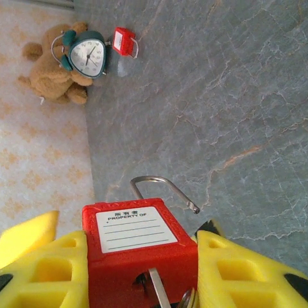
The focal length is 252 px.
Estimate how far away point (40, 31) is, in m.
0.75
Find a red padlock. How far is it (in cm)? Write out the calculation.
Pixel: (138, 234)
Opposite edges: (87, 241), (194, 241)
Apparent size = 194 − 87 = 107 px
True size ≈ 3.6 cm
Distance = focal length × true size / apparent size = 252 × 3.6 / 107 = 8.5 cm
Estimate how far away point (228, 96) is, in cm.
27.1
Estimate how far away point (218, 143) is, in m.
0.29
